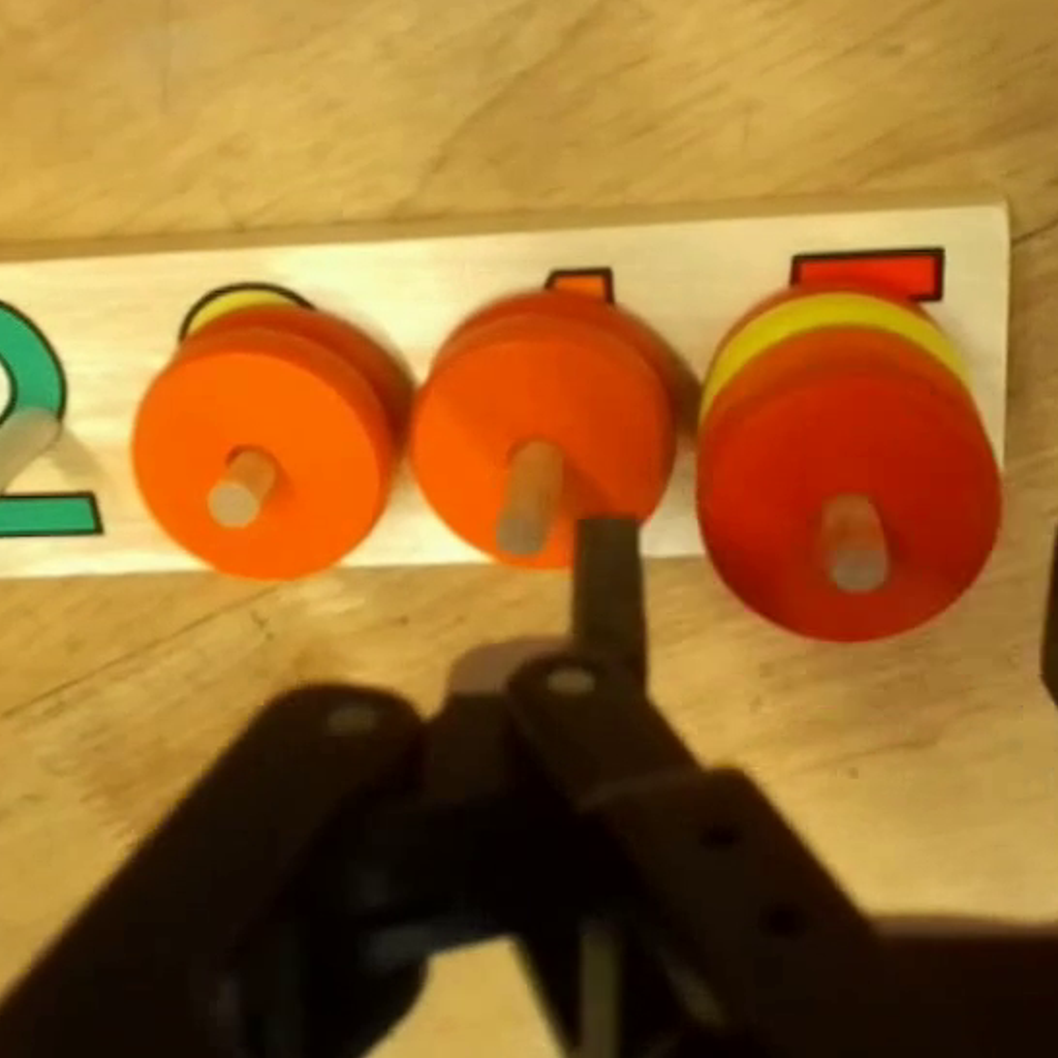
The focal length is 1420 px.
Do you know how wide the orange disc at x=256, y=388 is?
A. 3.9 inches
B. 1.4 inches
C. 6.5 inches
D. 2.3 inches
B.
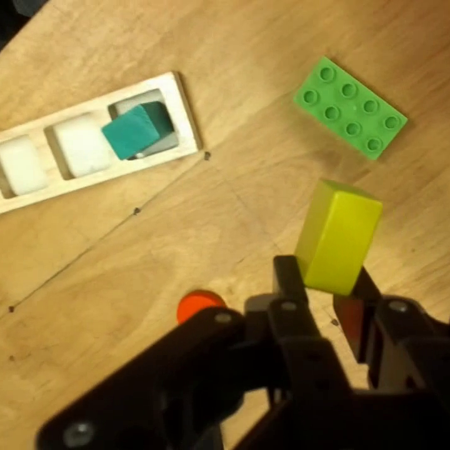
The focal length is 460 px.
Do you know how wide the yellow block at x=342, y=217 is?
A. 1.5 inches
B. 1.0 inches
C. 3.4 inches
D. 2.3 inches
B.
